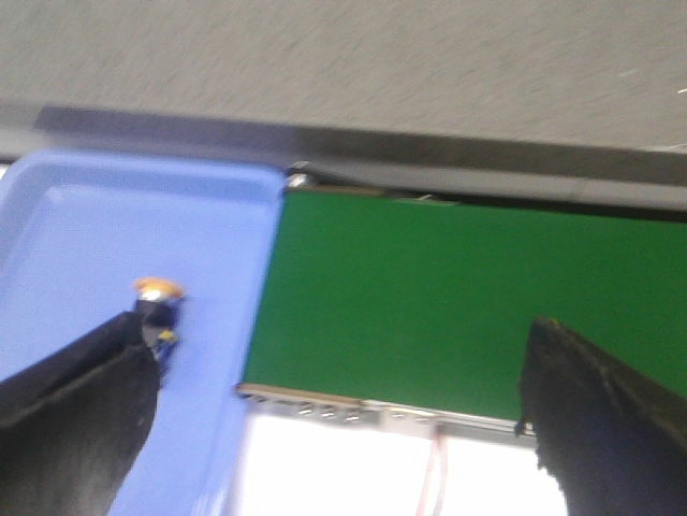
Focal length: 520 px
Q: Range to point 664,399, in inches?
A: 2.8
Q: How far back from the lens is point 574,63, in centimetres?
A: 42.8
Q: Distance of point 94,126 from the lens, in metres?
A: 0.449
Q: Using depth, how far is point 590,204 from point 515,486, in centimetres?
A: 22.0
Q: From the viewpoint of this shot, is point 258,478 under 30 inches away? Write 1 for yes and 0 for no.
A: 1
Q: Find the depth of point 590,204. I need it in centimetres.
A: 42.3
